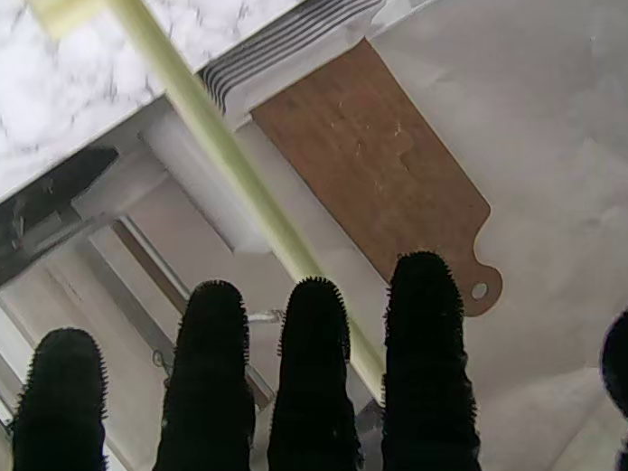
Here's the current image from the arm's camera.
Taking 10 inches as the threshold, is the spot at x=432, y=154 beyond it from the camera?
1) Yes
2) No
1) Yes
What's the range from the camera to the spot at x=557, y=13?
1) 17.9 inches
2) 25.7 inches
2) 25.7 inches
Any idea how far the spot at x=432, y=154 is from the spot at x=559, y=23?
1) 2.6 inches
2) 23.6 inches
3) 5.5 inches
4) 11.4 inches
4) 11.4 inches
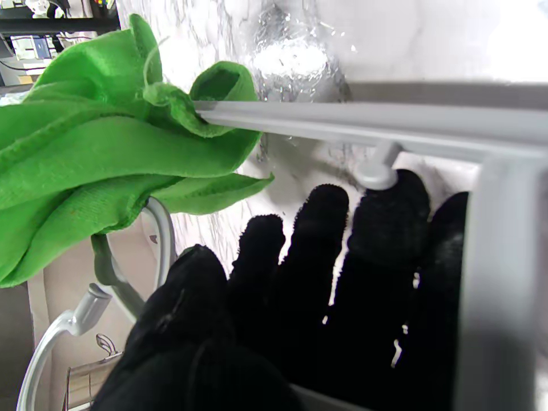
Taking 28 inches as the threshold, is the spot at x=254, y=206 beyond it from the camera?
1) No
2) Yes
1) No
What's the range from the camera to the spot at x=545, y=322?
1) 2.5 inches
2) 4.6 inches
2) 4.6 inches
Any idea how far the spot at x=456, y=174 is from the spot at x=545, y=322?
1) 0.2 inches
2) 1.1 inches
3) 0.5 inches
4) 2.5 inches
4) 2.5 inches
